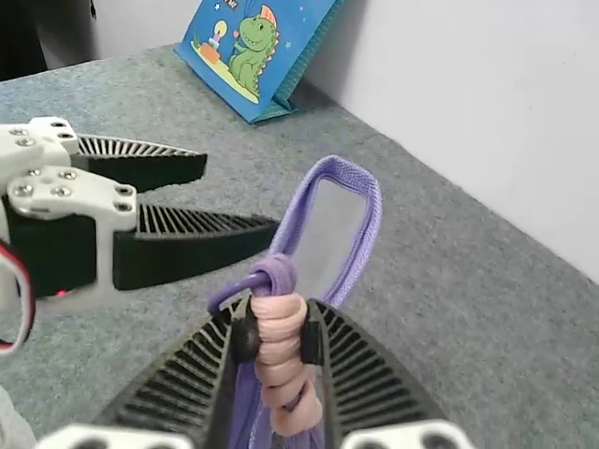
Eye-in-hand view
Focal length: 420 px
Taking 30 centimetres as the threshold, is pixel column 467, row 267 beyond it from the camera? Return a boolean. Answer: true
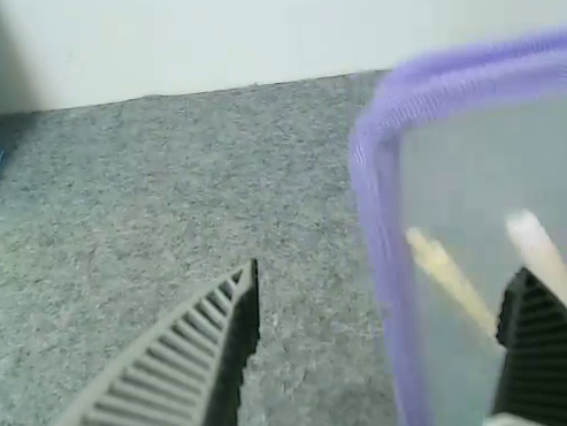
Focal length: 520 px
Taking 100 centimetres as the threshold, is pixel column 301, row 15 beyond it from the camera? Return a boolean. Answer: false
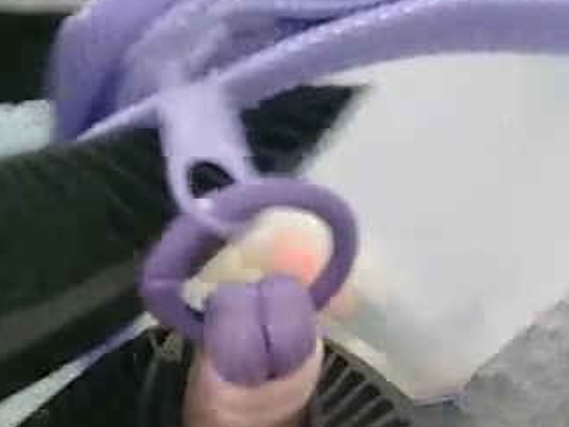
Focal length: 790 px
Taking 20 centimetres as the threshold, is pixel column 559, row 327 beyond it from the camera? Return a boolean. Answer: true
